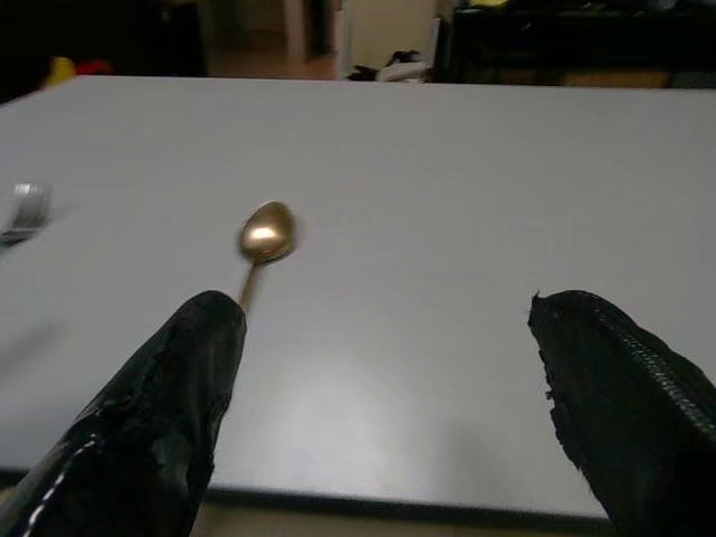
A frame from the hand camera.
From this vantage point, how far off is the spot at [387, 407] (mm)?
~197 mm
Compare the spot at [687, 375] with the spot at [385, 269]: which one is closer to the camera?
The spot at [687, 375]
Say how far the spot at [385, 269] is from the spot at [302, 231]. [mm]
~71 mm
Depth-wise, which is further back, the spot at [302, 231] or the spot at [388, 190]?
The spot at [388, 190]
Which one is more distant from the lens: the spot at [344, 380] or the spot at [609, 472]?
The spot at [344, 380]
